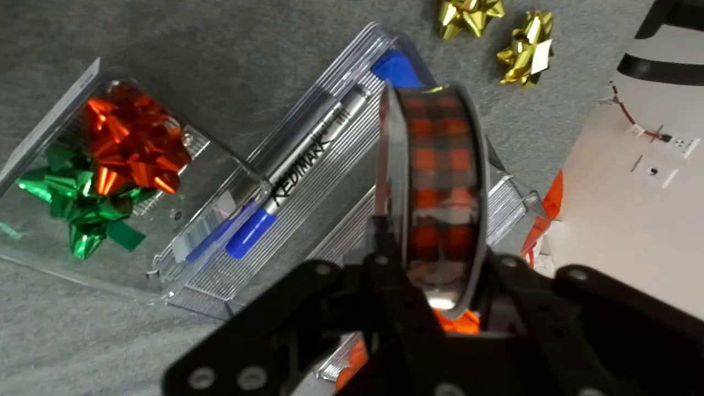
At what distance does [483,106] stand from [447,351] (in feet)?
1.20

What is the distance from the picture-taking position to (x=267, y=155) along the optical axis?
302 millimetres

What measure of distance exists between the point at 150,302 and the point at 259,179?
169mm

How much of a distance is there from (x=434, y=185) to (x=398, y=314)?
5.6 centimetres

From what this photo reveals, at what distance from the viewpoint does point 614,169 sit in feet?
6.41

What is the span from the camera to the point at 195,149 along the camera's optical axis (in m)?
0.27

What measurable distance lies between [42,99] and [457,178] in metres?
0.22

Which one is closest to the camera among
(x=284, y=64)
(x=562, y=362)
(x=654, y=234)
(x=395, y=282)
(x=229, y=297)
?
(x=562, y=362)

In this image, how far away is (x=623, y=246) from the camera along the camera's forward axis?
1899 mm

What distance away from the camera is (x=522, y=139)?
474 millimetres

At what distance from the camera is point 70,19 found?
20.8cm

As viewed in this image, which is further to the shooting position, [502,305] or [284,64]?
[284,64]

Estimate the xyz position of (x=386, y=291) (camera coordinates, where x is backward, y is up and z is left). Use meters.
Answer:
(-0.102, -0.023, -0.009)

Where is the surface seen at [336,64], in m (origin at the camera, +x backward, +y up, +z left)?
(-0.298, 0.100, 0.011)

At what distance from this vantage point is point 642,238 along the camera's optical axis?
1.85m

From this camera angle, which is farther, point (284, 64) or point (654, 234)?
point (654, 234)

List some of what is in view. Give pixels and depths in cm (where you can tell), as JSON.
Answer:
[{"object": "ridged tray", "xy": [313, 193], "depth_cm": 34.7}, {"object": "plaid spool", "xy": [443, 176], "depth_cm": 13.6}, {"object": "clear box", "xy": [55, 117]}]

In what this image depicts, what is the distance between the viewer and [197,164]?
10.92 inches
